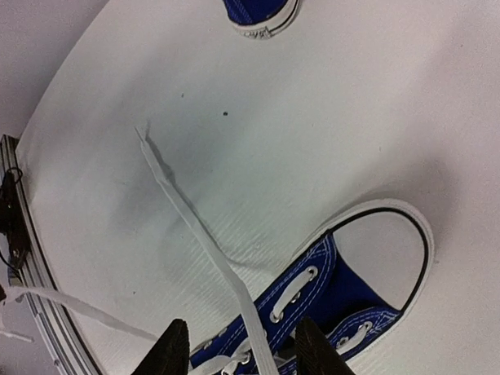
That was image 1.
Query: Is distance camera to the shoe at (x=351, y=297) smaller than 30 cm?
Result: yes
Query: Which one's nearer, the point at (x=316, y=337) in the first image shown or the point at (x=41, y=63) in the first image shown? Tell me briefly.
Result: The nearer one is the point at (x=316, y=337) in the first image shown.
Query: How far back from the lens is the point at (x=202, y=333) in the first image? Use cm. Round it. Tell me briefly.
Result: Roughly 23 cm from the viewpoint.
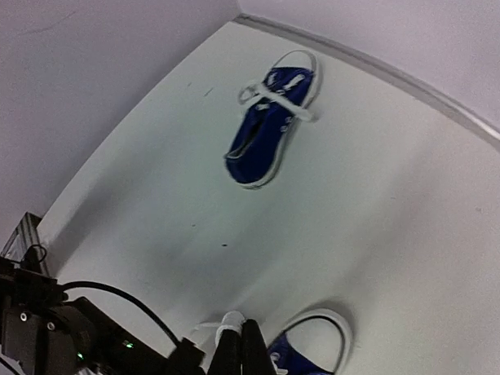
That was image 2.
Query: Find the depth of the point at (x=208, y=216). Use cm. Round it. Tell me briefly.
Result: It's roughly 41 cm from the lens.
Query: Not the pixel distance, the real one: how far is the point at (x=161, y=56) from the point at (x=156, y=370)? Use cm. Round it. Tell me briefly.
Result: That's roughly 61 cm.
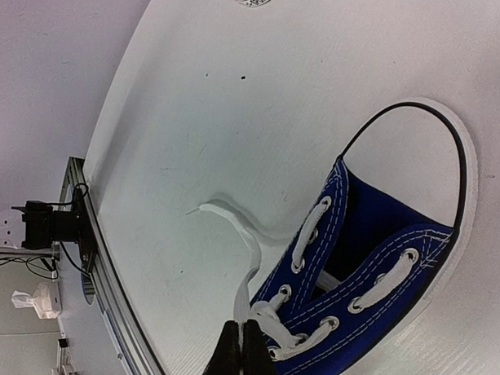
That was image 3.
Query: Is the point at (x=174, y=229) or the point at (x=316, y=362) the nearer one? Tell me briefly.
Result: The point at (x=316, y=362).
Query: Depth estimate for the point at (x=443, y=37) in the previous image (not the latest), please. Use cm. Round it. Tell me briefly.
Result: I'd estimate 29 cm.
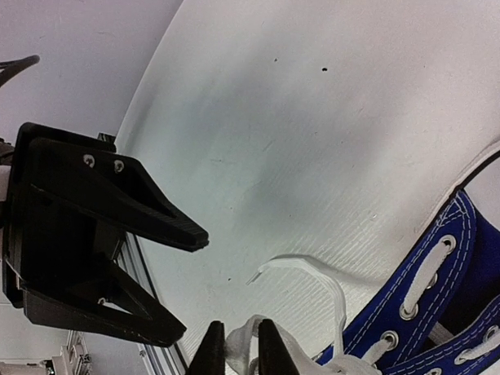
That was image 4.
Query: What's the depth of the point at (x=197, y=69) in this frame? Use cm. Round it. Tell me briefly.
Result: Around 36 cm.
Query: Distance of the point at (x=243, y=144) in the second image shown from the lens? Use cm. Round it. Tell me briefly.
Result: About 36 cm from the camera.
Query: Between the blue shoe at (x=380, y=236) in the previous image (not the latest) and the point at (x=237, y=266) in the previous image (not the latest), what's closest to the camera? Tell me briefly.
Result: The blue shoe at (x=380, y=236) in the previous image (not the latest), it seems.
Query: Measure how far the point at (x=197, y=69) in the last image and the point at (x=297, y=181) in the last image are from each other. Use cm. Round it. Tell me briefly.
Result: My estimate is 24 cm.
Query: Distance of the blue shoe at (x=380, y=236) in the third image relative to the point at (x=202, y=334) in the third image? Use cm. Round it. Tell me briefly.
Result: Somewhere around 21 cm.
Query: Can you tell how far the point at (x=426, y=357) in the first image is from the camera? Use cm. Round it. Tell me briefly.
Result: It's roughly 16 cm from the lens.
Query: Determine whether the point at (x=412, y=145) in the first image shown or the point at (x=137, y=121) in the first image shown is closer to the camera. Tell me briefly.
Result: The point at (x=412, y=145) in the first image shown is closer.
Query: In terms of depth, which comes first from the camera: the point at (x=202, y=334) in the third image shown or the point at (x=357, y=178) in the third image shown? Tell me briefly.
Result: The point at (x=357, y=178) in the third image shown sits closer.
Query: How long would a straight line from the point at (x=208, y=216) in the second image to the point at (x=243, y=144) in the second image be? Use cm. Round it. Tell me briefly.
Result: About 12 cm apart.
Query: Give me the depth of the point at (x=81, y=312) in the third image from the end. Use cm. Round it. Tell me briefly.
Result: 20 cm from the camera.
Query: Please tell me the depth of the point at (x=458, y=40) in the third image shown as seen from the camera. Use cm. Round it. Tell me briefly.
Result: 13 cm.
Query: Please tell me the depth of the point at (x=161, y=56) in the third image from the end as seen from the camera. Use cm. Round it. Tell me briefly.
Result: The point at (x=161, y=56) in the third image from the end sits about 58 cm away.
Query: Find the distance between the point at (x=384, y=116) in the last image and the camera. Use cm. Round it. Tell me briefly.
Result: Roughly 17 cm.
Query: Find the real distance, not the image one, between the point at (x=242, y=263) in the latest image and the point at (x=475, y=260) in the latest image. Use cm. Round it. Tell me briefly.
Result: I get 20 cm.
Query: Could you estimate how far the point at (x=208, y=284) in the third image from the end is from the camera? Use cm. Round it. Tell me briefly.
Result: 36 cm from the camera.
